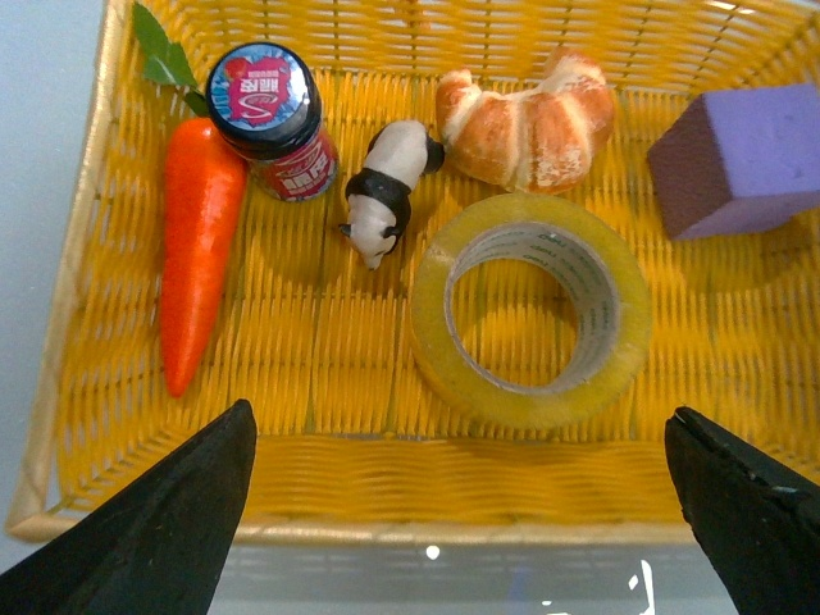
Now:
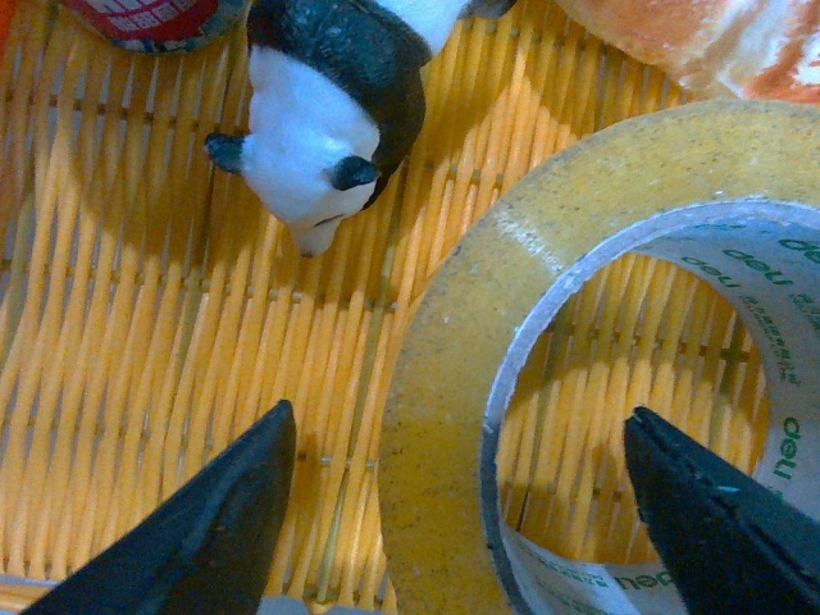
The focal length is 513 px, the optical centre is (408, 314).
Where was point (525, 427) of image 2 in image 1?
[472, 338]
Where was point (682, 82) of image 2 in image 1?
[507, 189]
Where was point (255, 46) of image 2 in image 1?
[352, 194]
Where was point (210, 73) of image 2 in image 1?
[318, 207]
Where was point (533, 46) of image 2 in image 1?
[451, 182]
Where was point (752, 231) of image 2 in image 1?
[528, 234]
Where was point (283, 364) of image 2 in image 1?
[361, 325]
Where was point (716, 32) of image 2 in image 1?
[510, 172]
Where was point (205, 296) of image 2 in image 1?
[323, 299]
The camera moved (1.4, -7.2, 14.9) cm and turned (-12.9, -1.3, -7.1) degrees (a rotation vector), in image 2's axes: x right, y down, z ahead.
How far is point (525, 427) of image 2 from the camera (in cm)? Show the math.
Same point in image 1: (472, 338)
Lens distortion: small
Corrected for the turn = (472, 338) rotated by (12.9, 1.3, 7.1) degrees = (489, 230)
Shift in y = 230 - 427 = -197 px
Pixels from centre = 230 - 314 = -84 px
Depth = (focal length * move down - pixels from centre * move ahead) / shift = (513 * (-7.2) - (-84) * 14.9) / (-197) = (-3693.6 - (-1251.6)) / (-197) = -2442 / (-197) = 12.4 cm
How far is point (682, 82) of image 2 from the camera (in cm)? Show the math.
Same point in image 1: (507, 189)
Lens distortion: small
Corrected for the turn = (507, 189) rotated by (12.9, 1.3, 7.1) degrees = (552, 72)
Shift in x = 552 - 682 = -130 px
Pixels from centre = 552 - 408 = 144 px
Depth = (focal length * move right - pixels from centre * move ahead) / shift = (513 * 1.4 - 144 * 14.9) / (-130) = (718.2 - 2145.6) / (-130) = -1427.4 / (-130) = 11.0 cm
